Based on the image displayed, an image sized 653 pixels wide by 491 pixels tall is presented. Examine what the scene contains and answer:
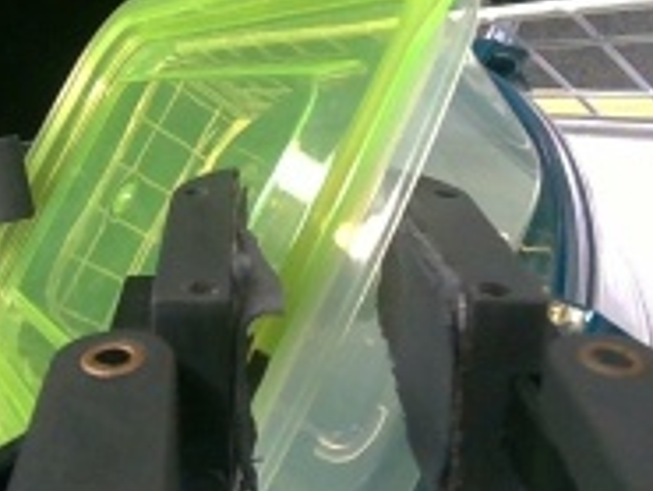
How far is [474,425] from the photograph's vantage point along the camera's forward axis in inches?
2.97

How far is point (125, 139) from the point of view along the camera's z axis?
202 mm

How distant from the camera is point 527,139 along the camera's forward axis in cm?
15.3

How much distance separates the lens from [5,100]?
3.690 ft

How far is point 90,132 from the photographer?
0.675ft

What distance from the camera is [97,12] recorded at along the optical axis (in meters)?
1.195

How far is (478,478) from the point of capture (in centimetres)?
7.7

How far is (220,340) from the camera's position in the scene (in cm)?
7.3

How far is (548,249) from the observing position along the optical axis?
0.145 meters
